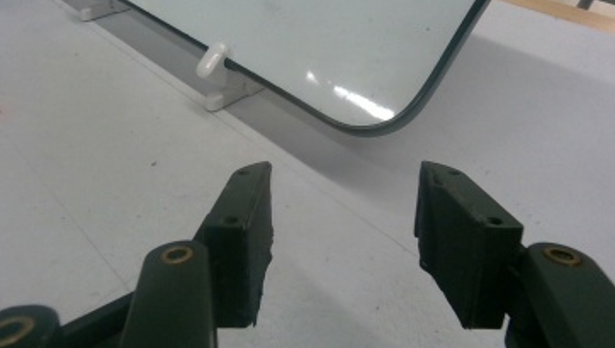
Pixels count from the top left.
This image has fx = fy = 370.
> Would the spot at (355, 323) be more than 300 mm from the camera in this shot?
no
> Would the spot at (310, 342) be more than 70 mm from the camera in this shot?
yes
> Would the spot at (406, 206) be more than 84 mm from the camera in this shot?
yes
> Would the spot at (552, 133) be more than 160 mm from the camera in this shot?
yes
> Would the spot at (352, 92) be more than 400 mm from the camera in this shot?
no
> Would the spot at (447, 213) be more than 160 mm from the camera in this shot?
no
